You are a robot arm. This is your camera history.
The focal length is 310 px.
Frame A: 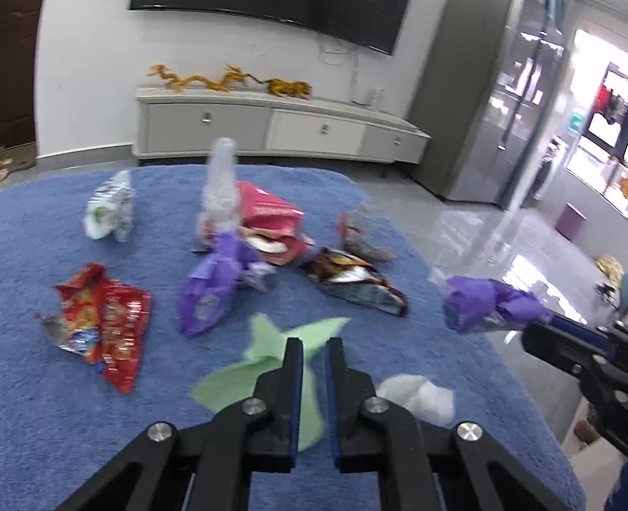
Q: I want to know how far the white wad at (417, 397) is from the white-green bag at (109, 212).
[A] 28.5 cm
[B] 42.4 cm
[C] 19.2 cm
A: [A]
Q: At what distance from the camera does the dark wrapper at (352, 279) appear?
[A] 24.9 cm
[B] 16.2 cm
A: [A]
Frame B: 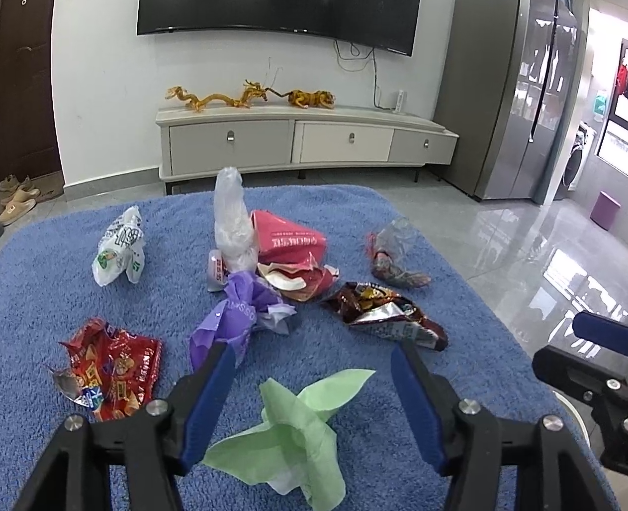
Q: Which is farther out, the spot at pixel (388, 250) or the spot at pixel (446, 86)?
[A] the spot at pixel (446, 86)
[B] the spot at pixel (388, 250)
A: [A]
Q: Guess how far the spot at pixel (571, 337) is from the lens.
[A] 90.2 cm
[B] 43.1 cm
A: [A]
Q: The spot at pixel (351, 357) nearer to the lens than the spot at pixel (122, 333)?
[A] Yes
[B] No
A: [B]
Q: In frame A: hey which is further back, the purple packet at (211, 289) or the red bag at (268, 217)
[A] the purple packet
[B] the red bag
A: [B]
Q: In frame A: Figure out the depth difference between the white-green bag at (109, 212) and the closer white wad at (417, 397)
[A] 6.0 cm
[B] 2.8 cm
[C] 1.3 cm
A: [A]
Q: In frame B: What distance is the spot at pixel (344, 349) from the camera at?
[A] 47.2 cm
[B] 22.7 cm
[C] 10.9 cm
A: [B]
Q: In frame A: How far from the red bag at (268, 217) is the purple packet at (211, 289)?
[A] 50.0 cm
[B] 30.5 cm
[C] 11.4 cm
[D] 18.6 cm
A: [C]
